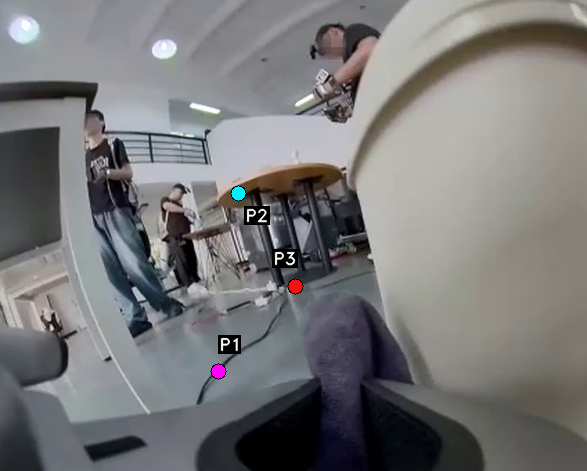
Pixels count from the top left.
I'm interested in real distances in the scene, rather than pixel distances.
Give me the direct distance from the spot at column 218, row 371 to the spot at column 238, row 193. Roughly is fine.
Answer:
Approximately 1160 mm.
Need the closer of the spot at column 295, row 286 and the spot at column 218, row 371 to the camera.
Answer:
The spot at column 218, row 371.
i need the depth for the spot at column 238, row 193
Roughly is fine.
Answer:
Approximately 1483 mm.
